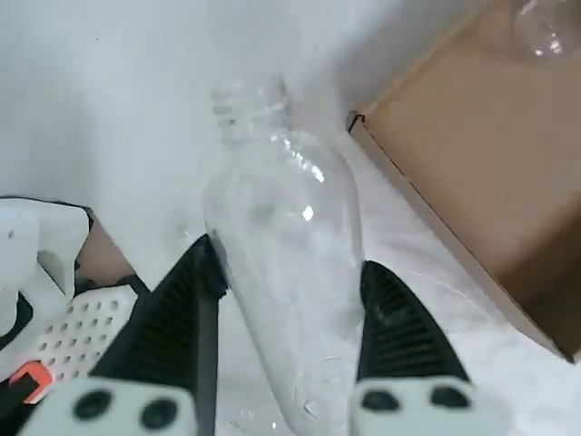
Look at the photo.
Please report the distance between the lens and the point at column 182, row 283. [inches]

4.4

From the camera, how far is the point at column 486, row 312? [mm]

257

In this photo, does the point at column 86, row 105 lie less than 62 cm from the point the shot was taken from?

yes

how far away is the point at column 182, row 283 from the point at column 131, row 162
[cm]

16.5

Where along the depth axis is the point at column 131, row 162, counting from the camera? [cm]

25.2

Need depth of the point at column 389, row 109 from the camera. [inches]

9.8

